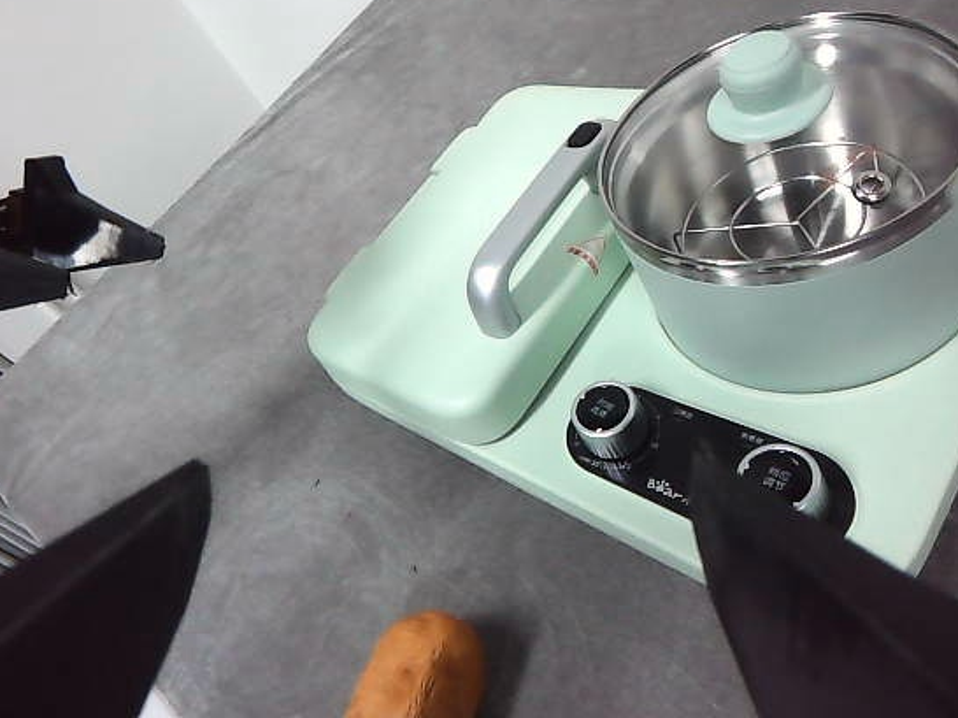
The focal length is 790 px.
1. State the lateral offset of the orange-brown potato with respect to the gripper tips. (Unit: millimeters) Roughly is fine.
11 millimetres to the left
2. What lateral offset do the fingertips have to make up to be aligned with the lid at <807, 143>?
A: 148 millimetres to the right
B: 148 millimetres to the left
A
3. Should the gripper go up or down in the onboard camera view so it's aimed squarely at the lid at <807, 143>?
A: up
B: down
A
4. From the camera, how far is the orange-brown potato?
A: 364 millimetres
B: 579 millimetres
A
